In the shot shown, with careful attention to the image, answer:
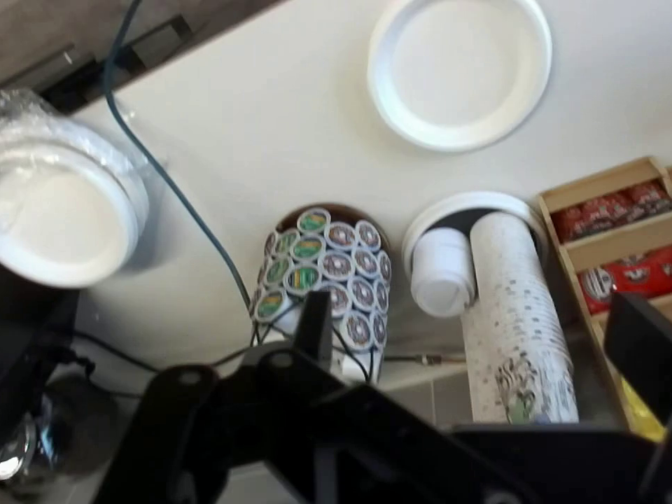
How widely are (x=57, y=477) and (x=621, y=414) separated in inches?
42.51

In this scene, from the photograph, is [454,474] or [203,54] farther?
[203,54]

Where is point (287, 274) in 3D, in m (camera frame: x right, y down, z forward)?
(-0.062, 0.029, 0.669)

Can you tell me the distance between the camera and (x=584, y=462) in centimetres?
8.4

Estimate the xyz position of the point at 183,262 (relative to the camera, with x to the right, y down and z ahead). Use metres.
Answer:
(-0.251, 0.017, 0.871)

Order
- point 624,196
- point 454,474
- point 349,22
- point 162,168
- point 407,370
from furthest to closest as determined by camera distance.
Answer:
point 407,370
point 162,168
point 624,196
point 349,22
point 454,474

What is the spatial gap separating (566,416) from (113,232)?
636 millimetres

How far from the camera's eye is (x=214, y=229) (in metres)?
0.822

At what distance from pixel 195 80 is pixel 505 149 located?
41.9cm

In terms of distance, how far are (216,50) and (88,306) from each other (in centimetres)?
55.9

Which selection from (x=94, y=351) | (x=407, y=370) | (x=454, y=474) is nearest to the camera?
(x=454, y=474)

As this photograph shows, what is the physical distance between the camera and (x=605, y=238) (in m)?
0.617

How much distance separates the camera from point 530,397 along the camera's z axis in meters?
0.513

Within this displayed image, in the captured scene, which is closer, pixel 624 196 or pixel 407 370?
pixel 624 196

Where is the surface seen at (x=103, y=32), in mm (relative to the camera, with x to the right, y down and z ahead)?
(-625, -595, 1441)

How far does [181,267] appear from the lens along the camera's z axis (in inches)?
34.59

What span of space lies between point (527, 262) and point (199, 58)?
49.1cm

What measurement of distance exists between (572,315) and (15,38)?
1.580 m

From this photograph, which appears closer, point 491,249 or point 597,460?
point 597,460

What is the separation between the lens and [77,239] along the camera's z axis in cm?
76.9

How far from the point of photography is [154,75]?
2.201 ft

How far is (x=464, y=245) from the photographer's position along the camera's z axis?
0.741 meters

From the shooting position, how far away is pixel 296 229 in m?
0.735
